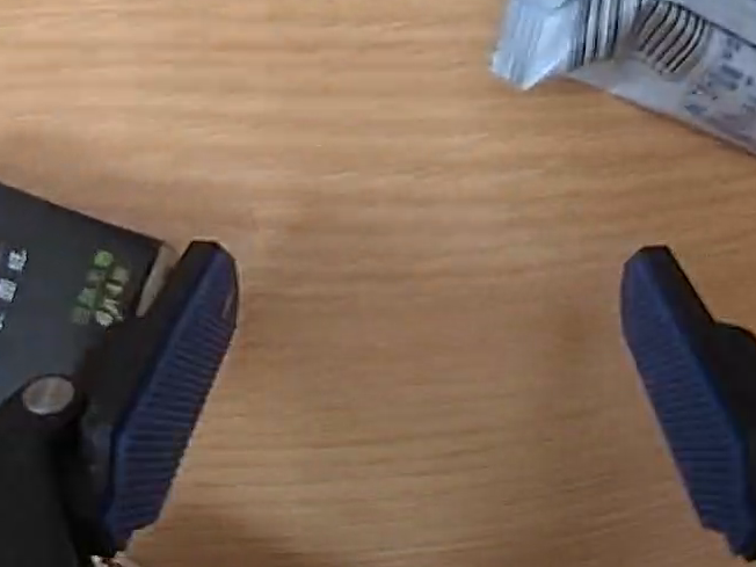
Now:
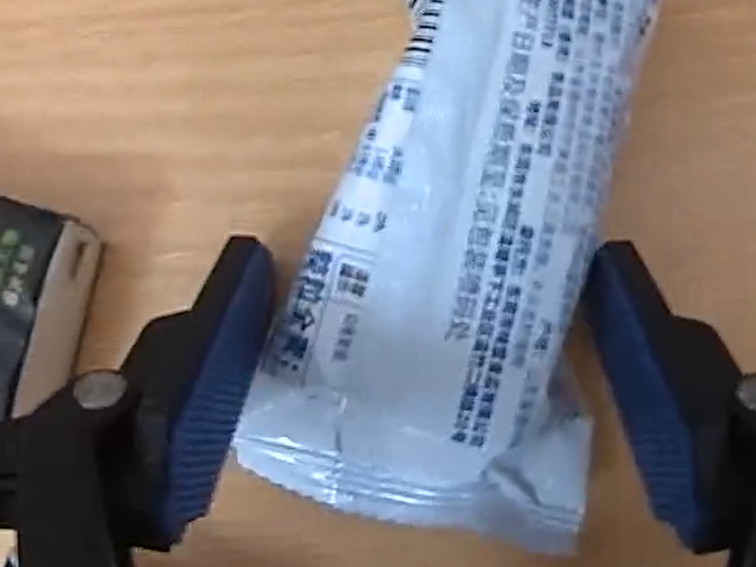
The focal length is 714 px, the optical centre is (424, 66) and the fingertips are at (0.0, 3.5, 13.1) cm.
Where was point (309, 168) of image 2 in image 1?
[389, 206]
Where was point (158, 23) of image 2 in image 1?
[237, 56]
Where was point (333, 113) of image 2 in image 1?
[412, 154]
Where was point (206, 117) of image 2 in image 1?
[288, 151]
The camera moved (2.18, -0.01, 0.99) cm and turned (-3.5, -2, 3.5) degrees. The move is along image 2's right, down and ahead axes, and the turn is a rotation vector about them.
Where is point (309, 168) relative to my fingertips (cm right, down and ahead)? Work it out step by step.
In image 1: (389, 206)
Lens distortion: small
Corrected for the turn = (389, 206) rotated by (3.5, 2, -3.5) degrees = (421, 162)
Disparity in x = 421 - 309 = 112 px
Pixels from centre = 421 - 424 = -3 px
Depth = (focal length × move right - pixels from centre × move ahead) / disparity = (714 × 2.18 - (-3) × 0.99) / 112 = (1556.52 - (-2.97)) / 112 = 1559.49 / 112 = 13.9 cm
Right of the camera = (x - centre x) × depth / focal length = (309 - 424) × 13.9 / 714 = -2.2 cm
Down from the camera = (y - centre y) × depth / focal length = (168 - 66) × 13.9 / 714 = 2.0 cm
From the fingertips = (right, down, depth) - fingertips = (-2.2, 2.0, 13.9) - (0.0, 3.5, 13.1) = (-2.2, -1.5, 0.8) cm
If I closed now, would that point be between the fingertips? maybe
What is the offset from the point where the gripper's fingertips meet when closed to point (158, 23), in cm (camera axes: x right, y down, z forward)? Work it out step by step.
In image 1: (237, 56)
Lens distortion: too large to triangulate
Depth by eye ≈ 14.9 cm
Right of the camera ≈ -5.8 cm
Down from the camera ≈ -0.9 cm
From the fingertips = (right, down, depth) - fingertips = (-5.8, -0.9, 14.9) - (0.0, 3.5, 13.1) = (-5.8, -4.4, 1.8) cm
If I closed now, would that point be between the fingertips? no
